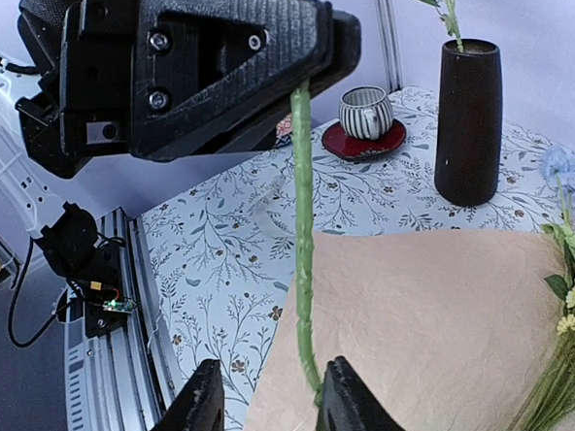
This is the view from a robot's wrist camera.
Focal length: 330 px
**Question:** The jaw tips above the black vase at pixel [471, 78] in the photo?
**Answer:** No.

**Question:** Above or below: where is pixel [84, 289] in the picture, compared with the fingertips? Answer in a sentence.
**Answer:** In the picture, pixel [84, 289] is above the fingertips.

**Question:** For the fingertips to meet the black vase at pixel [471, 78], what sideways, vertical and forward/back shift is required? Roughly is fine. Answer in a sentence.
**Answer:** For the tool tip to get to the black vase, move it 0.22 meters right, 0.08 meters up and 0.26 meters forward.

